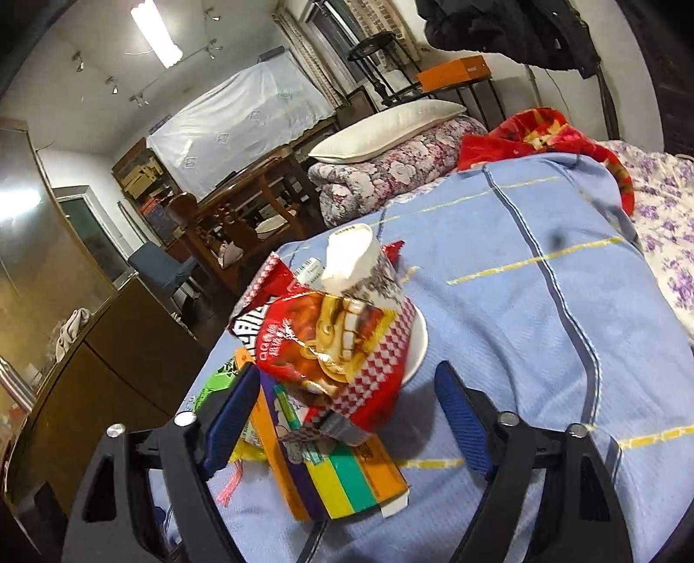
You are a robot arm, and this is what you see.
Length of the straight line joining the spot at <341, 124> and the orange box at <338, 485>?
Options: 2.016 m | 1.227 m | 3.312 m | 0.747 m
3.312 m

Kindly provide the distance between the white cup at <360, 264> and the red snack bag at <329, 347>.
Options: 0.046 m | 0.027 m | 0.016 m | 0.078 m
0.046 m

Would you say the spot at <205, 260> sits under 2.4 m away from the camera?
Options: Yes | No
Yes

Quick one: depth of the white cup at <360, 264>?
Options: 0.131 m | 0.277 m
0.131 m

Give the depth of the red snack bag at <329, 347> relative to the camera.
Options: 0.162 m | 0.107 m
0.107 m

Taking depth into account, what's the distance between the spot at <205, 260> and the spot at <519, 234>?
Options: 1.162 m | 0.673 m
1.162 m

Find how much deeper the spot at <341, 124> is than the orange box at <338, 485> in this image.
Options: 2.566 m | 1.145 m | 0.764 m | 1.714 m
2.566 m

